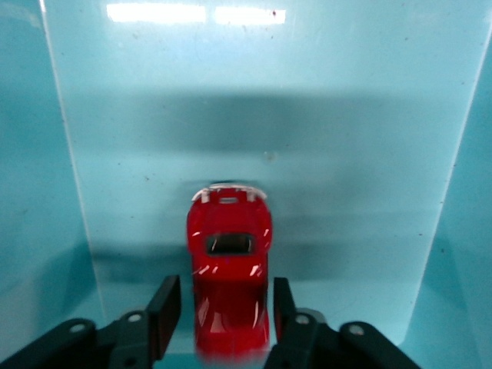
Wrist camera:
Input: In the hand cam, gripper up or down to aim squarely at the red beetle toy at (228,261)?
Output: Up
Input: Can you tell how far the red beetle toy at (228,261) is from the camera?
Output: 5.6 in
